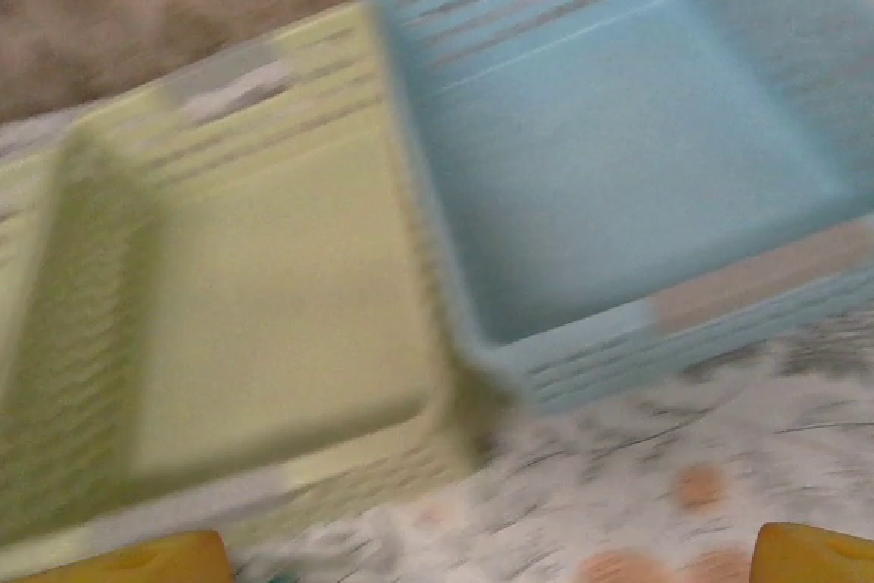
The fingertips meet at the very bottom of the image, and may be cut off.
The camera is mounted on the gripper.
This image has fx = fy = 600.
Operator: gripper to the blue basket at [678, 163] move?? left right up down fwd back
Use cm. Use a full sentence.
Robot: Expressed in the hand's own frame, the displacement to the blue basket is 11.1 centimeters right, 1.6 centimeters up and 27.5 centimeters forward.
